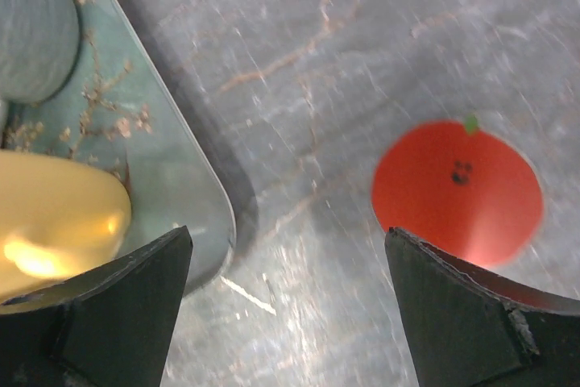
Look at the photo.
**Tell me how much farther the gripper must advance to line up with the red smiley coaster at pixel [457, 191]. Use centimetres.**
About 3.7 centimetres

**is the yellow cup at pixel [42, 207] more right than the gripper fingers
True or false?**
False

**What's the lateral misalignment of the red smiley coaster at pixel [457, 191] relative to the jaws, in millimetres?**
90 millimetres right

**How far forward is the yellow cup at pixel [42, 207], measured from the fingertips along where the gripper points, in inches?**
About 1.0 inches

